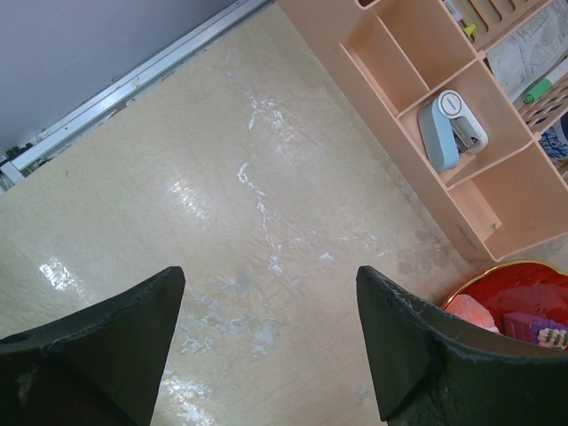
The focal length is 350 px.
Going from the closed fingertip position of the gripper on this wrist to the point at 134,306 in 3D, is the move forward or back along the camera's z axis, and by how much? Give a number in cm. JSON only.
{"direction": "back", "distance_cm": 4.9}

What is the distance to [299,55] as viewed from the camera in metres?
0.33

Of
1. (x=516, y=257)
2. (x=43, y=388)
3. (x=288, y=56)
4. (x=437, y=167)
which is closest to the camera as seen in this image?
(x=43, y=388)

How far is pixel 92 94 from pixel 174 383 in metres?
0.27

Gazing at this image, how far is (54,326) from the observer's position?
8.4 centimetres

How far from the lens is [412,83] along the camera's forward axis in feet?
0.98

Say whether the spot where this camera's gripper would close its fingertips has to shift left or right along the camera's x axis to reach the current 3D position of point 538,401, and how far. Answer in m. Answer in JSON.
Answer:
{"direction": "right", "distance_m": 0.043}

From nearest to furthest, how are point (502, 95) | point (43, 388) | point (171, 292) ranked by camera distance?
point (43, 388) < point (171, 292) < point (502, 95)

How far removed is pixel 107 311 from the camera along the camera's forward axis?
0.09m

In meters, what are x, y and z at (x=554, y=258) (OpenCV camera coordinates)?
(0.296, 0.048, 0.380)

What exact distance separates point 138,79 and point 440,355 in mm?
339

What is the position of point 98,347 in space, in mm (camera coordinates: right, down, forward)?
(-44, 31, 80)

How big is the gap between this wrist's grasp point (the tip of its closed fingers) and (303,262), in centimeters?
17.3

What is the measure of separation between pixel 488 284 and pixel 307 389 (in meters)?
0.20

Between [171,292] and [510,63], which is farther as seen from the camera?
[510,63]

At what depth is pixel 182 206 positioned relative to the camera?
300 millimetres

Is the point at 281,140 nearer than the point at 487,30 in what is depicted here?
Yes

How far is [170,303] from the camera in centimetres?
13.0

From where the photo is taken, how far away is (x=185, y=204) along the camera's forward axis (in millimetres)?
300

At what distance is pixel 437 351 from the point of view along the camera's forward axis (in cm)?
7.1

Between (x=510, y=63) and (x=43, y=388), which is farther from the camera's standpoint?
(x=510, y=63)

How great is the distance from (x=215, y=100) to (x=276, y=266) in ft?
0.53

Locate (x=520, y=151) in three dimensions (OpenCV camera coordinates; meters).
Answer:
(0.198, -0.055, 0.292)

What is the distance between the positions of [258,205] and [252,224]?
0.061 ft

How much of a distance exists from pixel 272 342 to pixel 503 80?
35.1cm

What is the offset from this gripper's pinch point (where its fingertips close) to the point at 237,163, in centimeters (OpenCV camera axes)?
(-3.8, -7.2, 16.5)

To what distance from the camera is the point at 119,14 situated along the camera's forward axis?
280 millimetres
